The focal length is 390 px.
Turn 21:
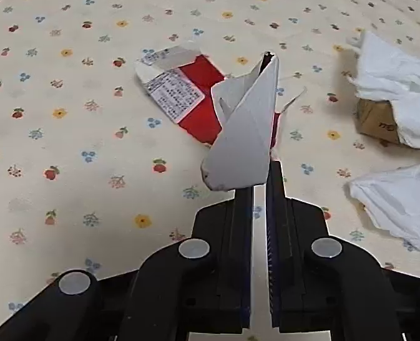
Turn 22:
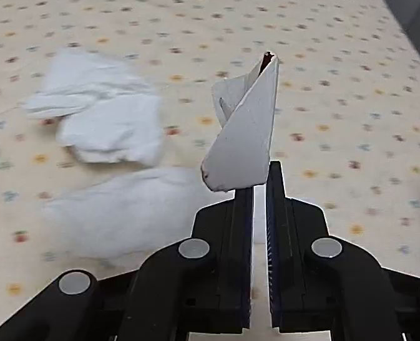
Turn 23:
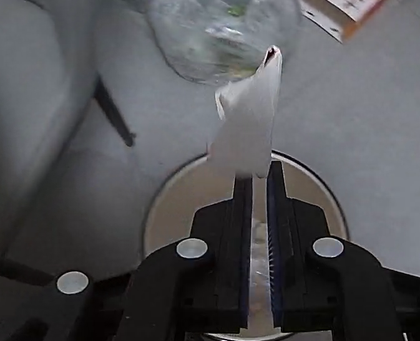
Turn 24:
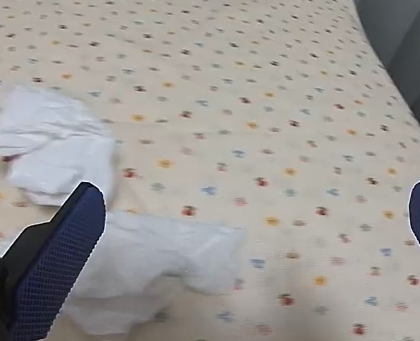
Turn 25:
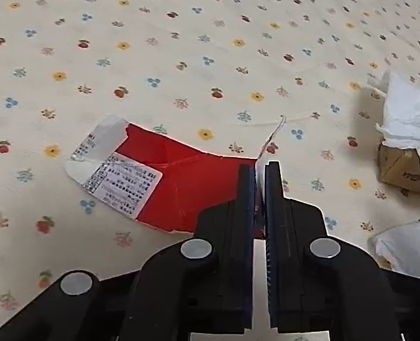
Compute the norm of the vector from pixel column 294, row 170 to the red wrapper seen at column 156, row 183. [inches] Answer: As the crow flies, pixel column 294, row 170 to the red wrapper seen at column 156, row 183 is 3.0 in.
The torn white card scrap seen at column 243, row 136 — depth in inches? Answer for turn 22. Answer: Judging by eye, the torn white card scrap seen at column 243, row 136 is 3.9 in from the camera.
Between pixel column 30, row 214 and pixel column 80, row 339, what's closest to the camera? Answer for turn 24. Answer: Of pixel column 30, row 214 and pixel column 80, row 339, nearest the camera position is pixel column 80, row 339.
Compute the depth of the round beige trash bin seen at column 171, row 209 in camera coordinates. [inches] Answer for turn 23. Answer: The distance between the camera and the round beige trash bin seen at column 171, row 209 comes out to 18.9 in.
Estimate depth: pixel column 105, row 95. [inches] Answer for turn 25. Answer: Judging by eye, pixel column 105, row 95 is 8.0 in from the camera.
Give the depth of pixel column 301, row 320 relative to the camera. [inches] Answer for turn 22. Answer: Along the camera's viewing axis, pixel column 301, row 320 is 2.7 in out.
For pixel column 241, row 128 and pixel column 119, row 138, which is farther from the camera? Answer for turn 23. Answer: Between pixel column 241, row 128 and pixel column 119, row 138, the greater distance from the camera belongs to pixel column 119, row 138.
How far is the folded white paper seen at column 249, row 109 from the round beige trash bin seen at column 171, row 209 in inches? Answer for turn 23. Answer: The segment joining the folded white paper seen at column 249, row 109 and the round beige trash bin seen at column 171, row 209 has a length of 15.3 in.
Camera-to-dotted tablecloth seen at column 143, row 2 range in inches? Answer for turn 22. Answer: The camera is separated from the dotted tablecloth seen at column 143, row 2 by 13.8 in.
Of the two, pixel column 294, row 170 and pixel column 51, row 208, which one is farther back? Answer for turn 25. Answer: Of pixel column 294, row 170 and pixel column 51, row 208, the more remote from the camera is pixel column 294, row 170.
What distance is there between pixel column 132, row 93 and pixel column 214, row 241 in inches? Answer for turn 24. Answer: Measured point to point, pixel column 132, row 93 and pixel column 214, row 241 are 5.7 in apart.
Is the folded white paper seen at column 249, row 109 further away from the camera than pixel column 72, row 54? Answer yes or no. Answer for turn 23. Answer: no
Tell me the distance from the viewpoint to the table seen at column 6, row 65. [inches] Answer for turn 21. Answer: Along the camera's viewing axis, the table seen at column 6, row 65 is 8.6 in out.
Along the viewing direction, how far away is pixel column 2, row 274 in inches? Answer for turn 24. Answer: Relative to the camera, pixel column 2, row 274 sits at a depth of 2.9 in.
